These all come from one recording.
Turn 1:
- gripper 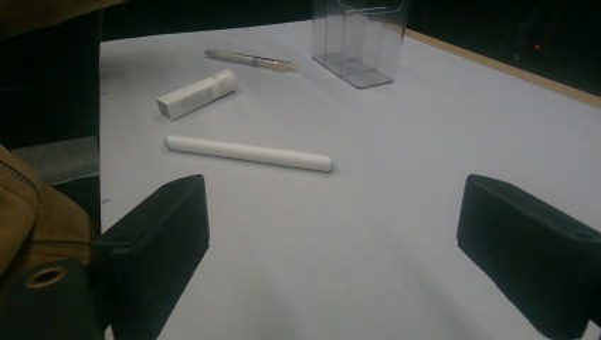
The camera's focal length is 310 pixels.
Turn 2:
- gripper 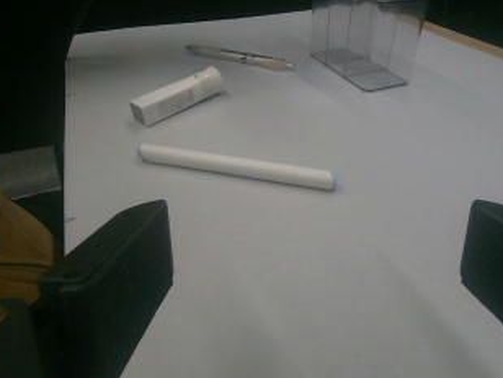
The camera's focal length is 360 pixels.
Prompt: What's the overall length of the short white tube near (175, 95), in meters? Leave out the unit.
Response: 0.090

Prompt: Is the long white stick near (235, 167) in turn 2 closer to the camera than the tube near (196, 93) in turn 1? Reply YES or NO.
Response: YES

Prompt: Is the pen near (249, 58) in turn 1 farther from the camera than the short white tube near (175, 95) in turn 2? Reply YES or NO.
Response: YES

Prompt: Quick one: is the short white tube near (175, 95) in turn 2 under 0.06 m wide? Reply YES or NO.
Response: YES

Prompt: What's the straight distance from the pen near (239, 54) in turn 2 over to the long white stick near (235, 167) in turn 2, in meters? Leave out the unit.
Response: 0.230

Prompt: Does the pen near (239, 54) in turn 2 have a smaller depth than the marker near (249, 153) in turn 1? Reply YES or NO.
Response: NO

